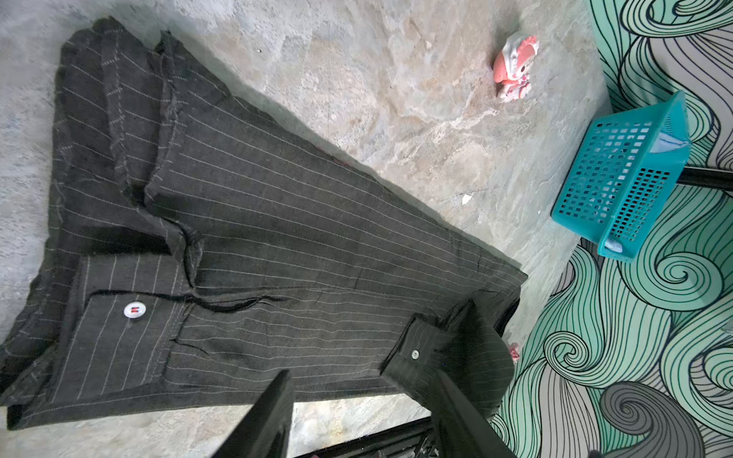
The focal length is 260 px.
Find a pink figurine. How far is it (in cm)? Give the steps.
Position in the image: (512, 62)
Endpoints: (494, 63), (528, 70)
Span in pixels = sqrt((528 - 494)^2 + (70 - 63)^2) = 35 px
Actual span: about 3.7 cm
Depth = focal length * actual span / span in pixels = 260 * 3.7 / 35 = 27.5 cm
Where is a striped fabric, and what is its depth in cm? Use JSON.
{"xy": [281, 266], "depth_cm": 22.8}
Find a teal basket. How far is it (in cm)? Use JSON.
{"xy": [622, 178], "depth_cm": 43.6}
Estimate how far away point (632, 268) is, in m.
0.66
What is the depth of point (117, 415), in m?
0.19
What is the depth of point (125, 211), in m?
0.17
